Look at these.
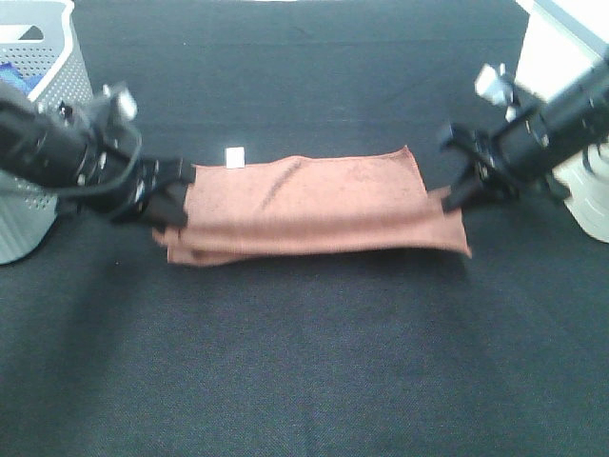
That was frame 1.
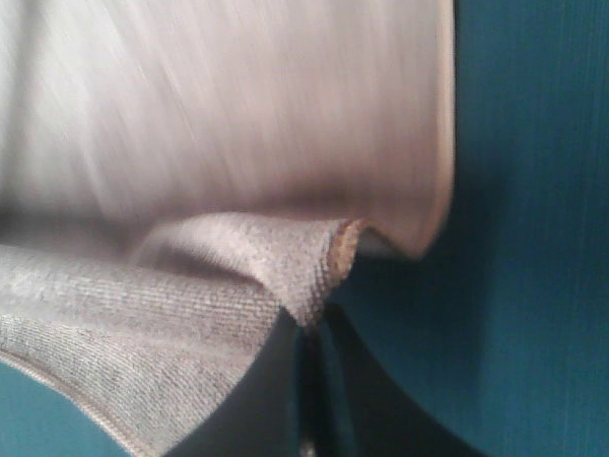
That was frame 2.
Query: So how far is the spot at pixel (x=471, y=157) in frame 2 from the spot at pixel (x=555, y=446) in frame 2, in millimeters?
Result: Approx. 99 mm.
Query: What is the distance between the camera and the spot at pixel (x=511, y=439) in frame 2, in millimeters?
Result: Approx. 177 mm.
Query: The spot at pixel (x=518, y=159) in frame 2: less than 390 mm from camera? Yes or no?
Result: Yes.
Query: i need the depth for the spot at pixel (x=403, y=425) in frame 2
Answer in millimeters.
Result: Approx. 72 mm.
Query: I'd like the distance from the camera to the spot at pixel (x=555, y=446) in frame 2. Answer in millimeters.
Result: Approx. 170 mm.
